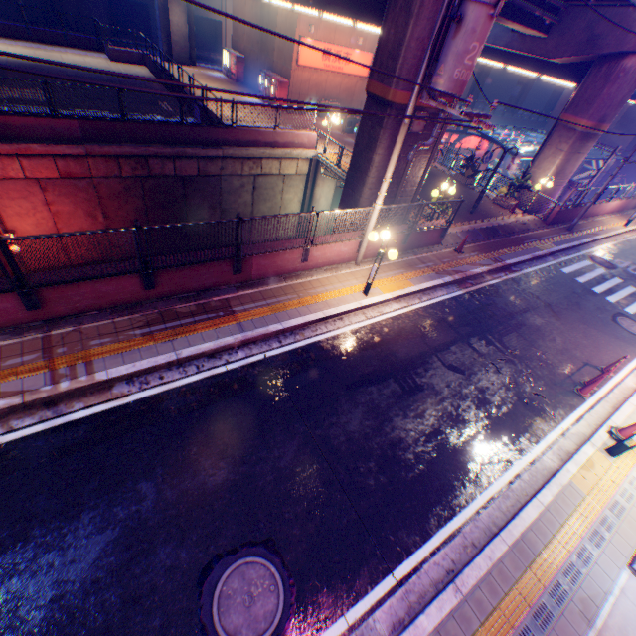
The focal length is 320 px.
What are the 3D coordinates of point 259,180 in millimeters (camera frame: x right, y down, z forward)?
(-3502, -8291, 19156)

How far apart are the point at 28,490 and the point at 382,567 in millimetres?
6025

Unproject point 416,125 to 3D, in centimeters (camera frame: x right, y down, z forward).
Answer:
(335, -651, 1077)

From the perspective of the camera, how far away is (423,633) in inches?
188

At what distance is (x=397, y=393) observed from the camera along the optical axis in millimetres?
8164

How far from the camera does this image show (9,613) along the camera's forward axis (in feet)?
13.9

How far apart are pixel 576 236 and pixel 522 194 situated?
158 inches

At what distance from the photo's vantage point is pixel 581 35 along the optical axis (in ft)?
51.2

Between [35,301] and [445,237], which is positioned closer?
[35,301]

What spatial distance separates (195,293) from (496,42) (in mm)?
22970

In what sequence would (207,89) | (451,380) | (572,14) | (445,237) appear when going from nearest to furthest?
(207,89) → (451,380) → (445,237) → (572,14)

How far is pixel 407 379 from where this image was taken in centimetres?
858

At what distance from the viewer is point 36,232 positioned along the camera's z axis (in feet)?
49.4

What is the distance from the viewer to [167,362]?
23.8 ft

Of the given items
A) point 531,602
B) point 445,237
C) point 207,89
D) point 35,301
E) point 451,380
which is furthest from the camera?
point 445,237

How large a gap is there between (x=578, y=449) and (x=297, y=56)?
28.0 metres

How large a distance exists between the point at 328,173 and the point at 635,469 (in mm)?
19422

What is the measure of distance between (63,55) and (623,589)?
39.9 metres

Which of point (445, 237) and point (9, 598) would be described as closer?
point (9, 598)

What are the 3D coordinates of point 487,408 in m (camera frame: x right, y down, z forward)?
(4.47, 2.40, 8.39)

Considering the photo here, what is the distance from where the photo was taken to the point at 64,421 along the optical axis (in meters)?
6.07

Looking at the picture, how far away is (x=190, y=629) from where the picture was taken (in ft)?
14.6
